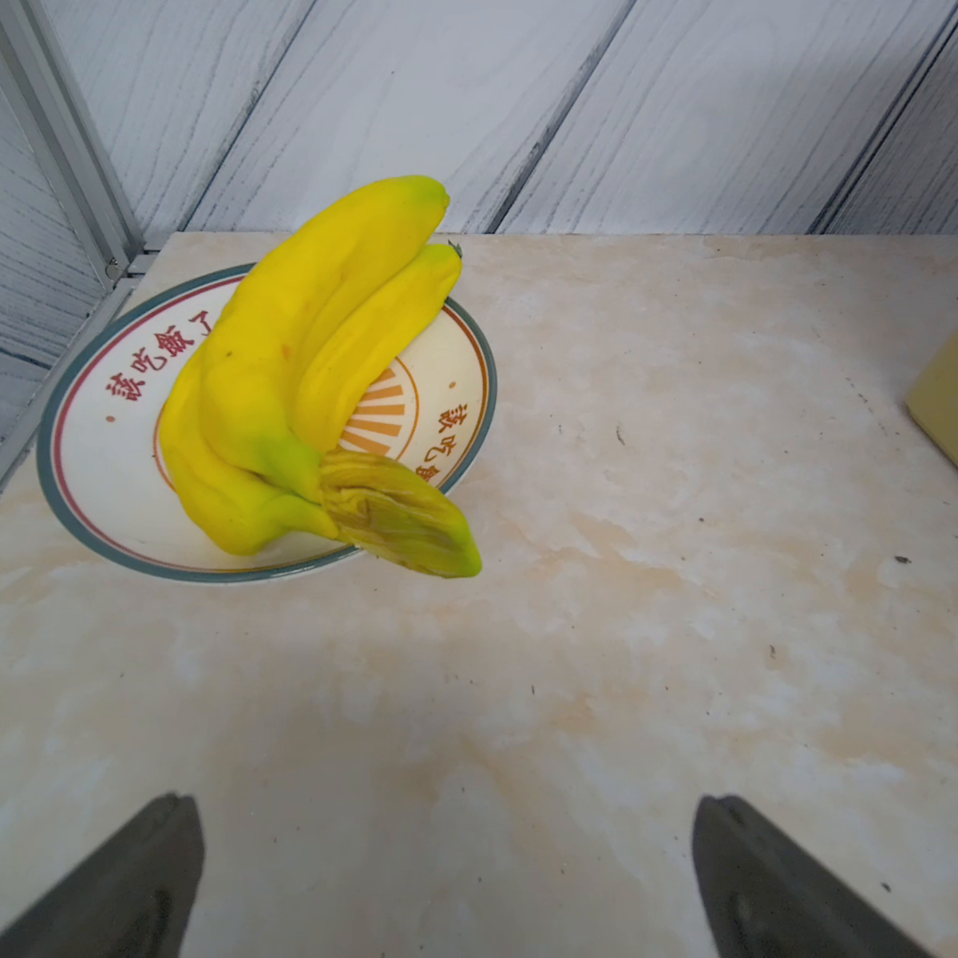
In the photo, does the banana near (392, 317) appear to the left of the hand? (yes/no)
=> Yes
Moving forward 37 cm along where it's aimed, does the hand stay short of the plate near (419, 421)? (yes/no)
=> No
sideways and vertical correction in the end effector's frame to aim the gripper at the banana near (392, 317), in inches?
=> 0.7 in to the left, 2.0 in up
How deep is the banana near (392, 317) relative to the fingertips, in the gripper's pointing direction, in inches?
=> 7.5 in
